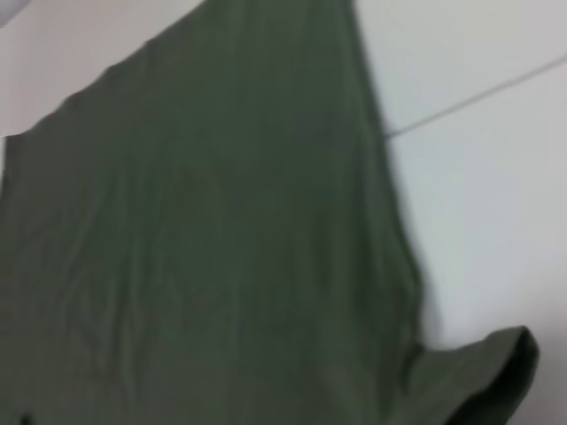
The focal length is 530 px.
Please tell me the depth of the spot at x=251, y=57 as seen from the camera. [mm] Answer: 492 mm
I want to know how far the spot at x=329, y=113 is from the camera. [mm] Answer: 403 mm
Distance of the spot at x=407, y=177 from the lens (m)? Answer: 0.341 m
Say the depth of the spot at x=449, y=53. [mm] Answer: 360 mm
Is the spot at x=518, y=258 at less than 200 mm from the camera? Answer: Nope
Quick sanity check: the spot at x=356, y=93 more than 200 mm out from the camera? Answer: Yep
